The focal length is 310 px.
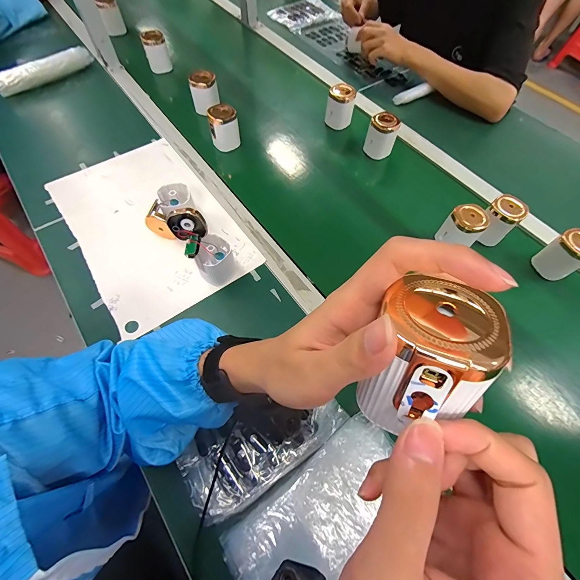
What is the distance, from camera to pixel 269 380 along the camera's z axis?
191 millimetres

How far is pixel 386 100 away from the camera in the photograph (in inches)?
30.60

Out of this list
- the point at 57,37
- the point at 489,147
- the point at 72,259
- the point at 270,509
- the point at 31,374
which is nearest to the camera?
the point at 31,374

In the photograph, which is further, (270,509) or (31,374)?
(270,509)

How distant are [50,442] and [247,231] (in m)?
0.411

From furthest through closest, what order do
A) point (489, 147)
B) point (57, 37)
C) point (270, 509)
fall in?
point (57, 37)
point (489, 147)
point (270, 509)

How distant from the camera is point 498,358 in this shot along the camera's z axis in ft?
0.393

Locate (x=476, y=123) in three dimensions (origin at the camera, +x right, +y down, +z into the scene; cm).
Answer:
(47.3, -42.0, 77.2)

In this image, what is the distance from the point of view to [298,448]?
0.383 m

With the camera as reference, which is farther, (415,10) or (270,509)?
(415,10)

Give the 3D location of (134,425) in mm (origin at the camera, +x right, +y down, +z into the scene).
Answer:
(-147, 128, 288)

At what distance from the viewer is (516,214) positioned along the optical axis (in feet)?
1.680

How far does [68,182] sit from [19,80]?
363 mm

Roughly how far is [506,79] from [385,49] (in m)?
0.289

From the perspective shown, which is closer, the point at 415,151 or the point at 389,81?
the point at 415,151

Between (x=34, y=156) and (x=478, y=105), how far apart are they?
110.7 centimetres

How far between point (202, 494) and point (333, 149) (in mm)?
728

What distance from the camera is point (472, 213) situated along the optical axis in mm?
504

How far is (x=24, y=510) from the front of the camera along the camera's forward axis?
21.3 centimetres

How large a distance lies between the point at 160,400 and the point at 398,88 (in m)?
0.881

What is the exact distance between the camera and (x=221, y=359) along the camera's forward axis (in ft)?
0.795

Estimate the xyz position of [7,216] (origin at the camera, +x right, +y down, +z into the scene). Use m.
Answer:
(-1.174, -0.303, 1.267)

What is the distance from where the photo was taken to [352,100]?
669 mm
